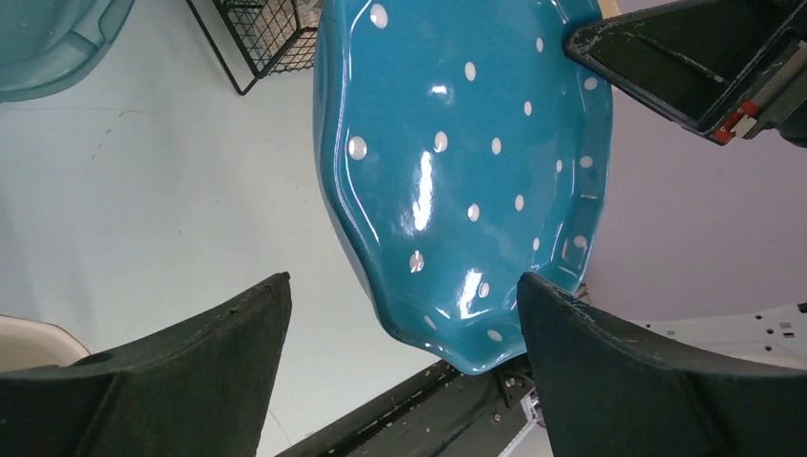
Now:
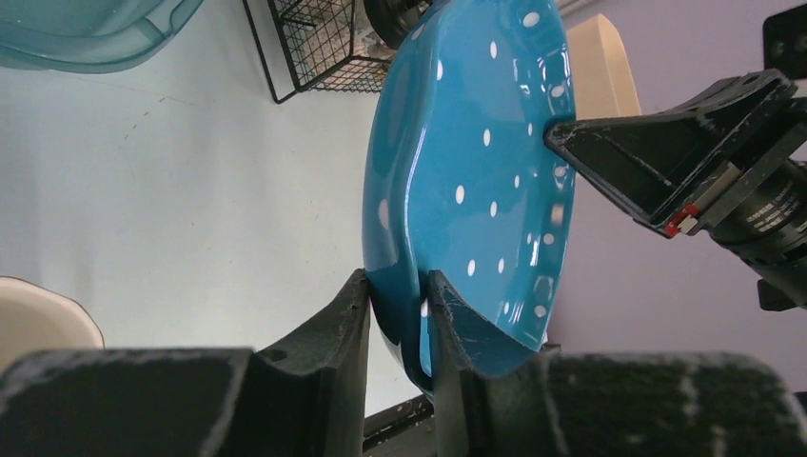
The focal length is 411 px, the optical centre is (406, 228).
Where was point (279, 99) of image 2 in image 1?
[242, 90]
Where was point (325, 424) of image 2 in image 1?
on the gripper
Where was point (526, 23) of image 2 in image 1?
out of view
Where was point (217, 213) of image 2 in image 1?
[202, 216]
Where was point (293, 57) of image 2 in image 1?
[245, 44]
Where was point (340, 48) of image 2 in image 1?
[286, 23]
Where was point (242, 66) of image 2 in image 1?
[196, 63]
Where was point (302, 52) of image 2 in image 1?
[252, 37]
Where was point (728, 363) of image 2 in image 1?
on the gripper
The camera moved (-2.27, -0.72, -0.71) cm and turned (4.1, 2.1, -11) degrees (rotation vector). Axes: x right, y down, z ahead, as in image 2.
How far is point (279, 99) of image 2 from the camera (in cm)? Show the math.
Match in image 1: (242, 90)
Lens distortion: small
Corrected for the turn = (242, 90) rotated by (-4.1, -2.1, 11) degrees = (255, 91)
Disparity in x = 255 - 279 = -24 px
Pixels from centre = 255 - 406 = -151 px
Depth = (focal length * move right - pixels from centre * move ahead) / disparity = (411 * (-2.27) - (-151) * (-0.71)) / (-24) = (-932.97 - 107.21) / (-24) = -1040.18 / (-24) = 43.3 cm
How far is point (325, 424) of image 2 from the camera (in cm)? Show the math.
Match in image 1: it moves with the camera, so can't triangulate
Estimated depth: about 6.1 cm
